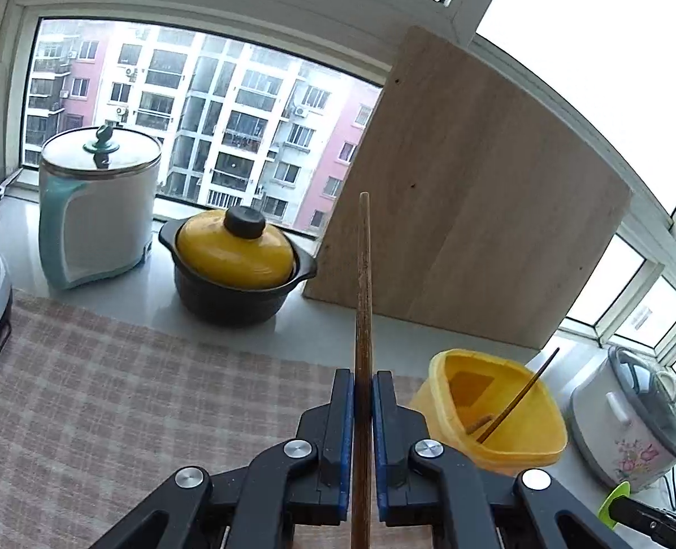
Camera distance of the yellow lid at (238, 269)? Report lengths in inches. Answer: About 14.4 inches.
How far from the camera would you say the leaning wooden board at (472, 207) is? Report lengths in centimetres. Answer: Estimated at 48.3 centimetres.
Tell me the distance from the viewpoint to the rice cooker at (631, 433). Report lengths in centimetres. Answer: Its depth is about 34.2 centimetres.
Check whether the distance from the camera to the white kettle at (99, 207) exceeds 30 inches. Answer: no
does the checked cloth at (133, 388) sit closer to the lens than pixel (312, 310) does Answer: yes
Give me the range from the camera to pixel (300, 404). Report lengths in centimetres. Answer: Pixel (300, 404) sits about 35.5 centimetres away.
